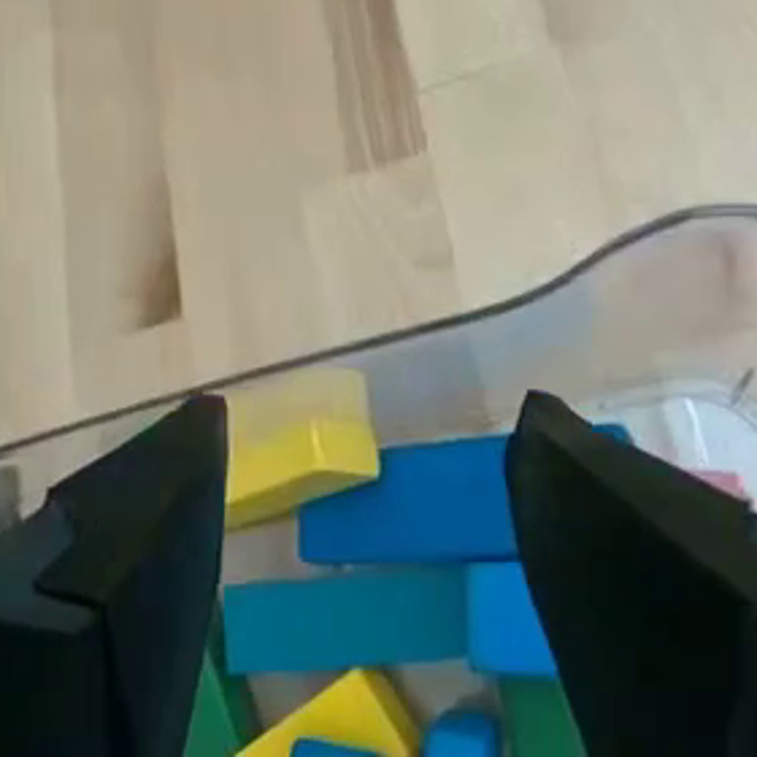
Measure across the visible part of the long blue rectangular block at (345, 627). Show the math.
True size ≈ 2.4 cm
Opposite edges: (341, 573), (349, 667)
Size in the image = √((349 − 341)² + (667 − 573)²) = 94 px
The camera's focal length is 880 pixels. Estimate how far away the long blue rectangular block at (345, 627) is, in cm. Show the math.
Depth = focal length × true size / size in the image = 880 × 2.4 / 94 = 22.5 cm
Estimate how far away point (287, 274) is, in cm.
29.0
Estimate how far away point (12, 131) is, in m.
0.36
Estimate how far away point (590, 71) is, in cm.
26.5
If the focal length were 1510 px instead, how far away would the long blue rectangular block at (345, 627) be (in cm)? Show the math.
Depth = focal length × true size / size in the image = 1510 × 2.4 / 94 = 38.6 cm
